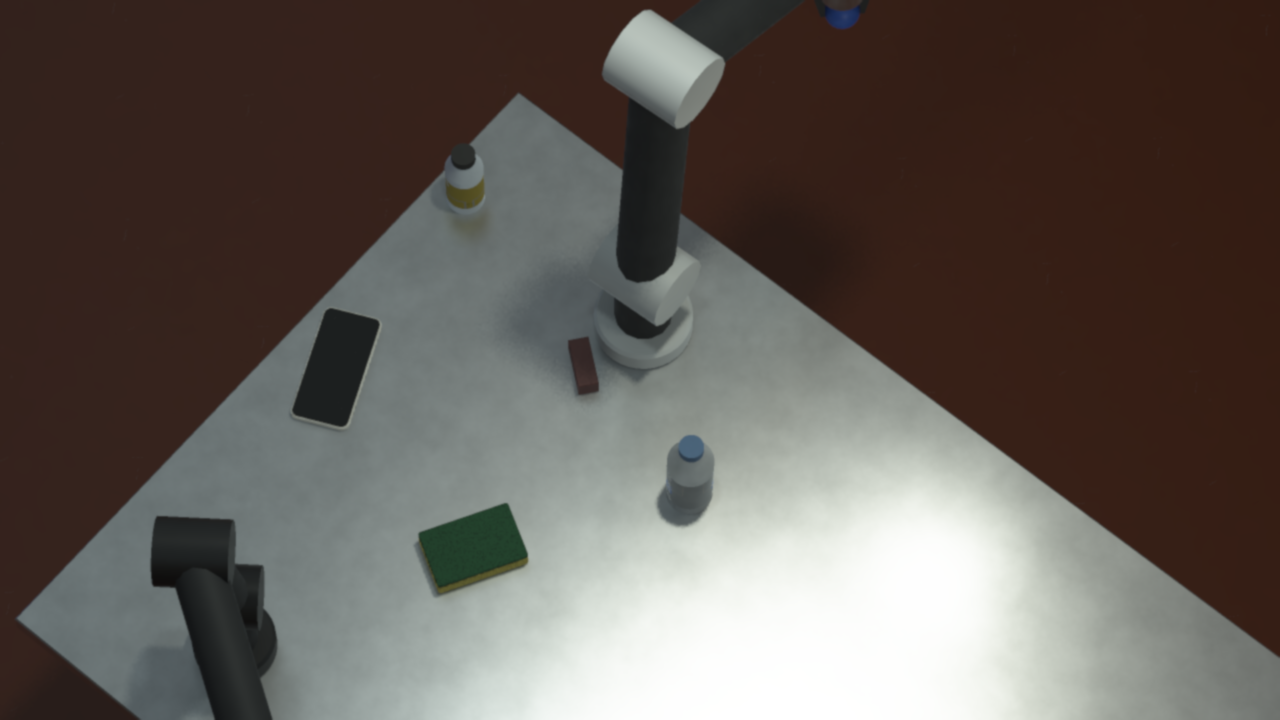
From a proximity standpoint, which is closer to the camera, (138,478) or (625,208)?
(625,208)

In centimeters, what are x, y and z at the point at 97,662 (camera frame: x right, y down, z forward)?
(-64.0, 35.7, 531.7)

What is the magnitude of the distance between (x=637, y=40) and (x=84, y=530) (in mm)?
1528

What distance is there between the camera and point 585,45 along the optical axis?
21.138ft

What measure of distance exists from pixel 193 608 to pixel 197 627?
2.1 centimetres

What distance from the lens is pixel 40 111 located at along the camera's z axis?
6.391 metres

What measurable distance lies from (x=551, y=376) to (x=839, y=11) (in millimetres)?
563

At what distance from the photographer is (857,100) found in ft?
21.027

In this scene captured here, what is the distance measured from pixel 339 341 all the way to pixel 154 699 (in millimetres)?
505

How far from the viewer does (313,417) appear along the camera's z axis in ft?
17.859

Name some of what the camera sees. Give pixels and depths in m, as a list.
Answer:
- sponge [473, 547]: 5.356 m
- phone [336, 369]: 5.470 m

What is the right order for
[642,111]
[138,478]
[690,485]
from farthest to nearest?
[138,478] → [690,485] → [642,111]

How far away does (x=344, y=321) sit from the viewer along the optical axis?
5498 millimetres

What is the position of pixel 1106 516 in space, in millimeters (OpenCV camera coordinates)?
(636, 213, 6143)

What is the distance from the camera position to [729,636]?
5.338m

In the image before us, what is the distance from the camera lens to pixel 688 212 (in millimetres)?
6332

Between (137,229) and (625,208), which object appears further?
(137,229)

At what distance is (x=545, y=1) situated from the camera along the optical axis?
21.235ft
